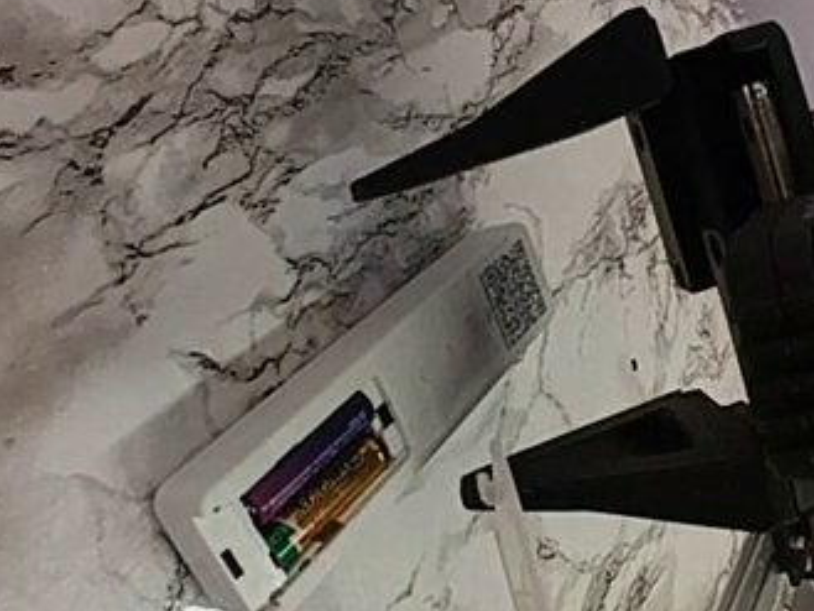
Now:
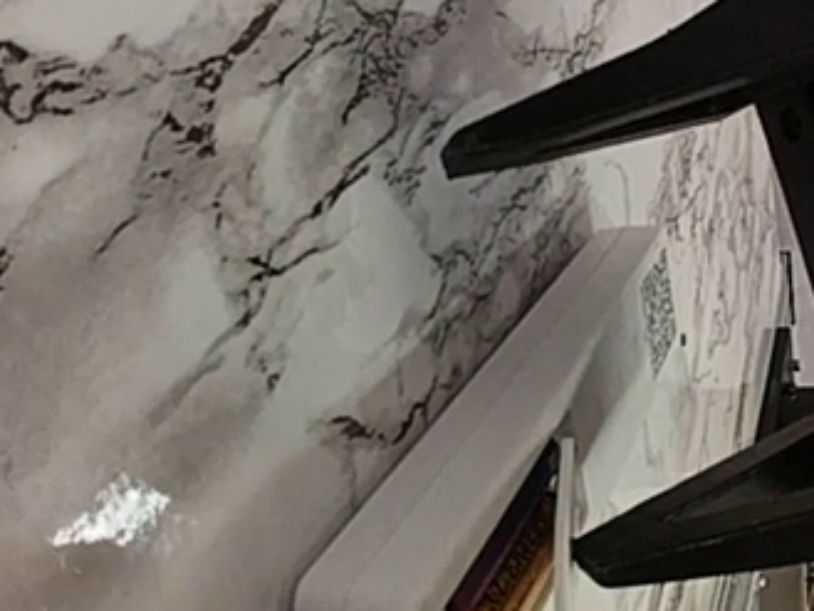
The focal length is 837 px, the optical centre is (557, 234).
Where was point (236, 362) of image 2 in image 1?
[113, 303]
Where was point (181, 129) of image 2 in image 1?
[80, 169]
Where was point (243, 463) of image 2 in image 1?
[115, 364]
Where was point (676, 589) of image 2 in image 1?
[638, 588]
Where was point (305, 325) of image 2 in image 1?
[168, 289]
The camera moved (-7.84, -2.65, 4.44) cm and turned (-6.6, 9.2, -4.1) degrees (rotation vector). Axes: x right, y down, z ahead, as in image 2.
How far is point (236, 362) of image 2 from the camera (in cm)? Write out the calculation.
Same point in image 1: (113, 303)
Lens distortion: too large to triangulate
Depth by eye ≈ 9.8 cm
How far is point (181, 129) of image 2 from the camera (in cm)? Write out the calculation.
Same point in image 1: (80, 169)
Lens distortion: too large to triangulate
Depth by eye ≈ 9.1 cm
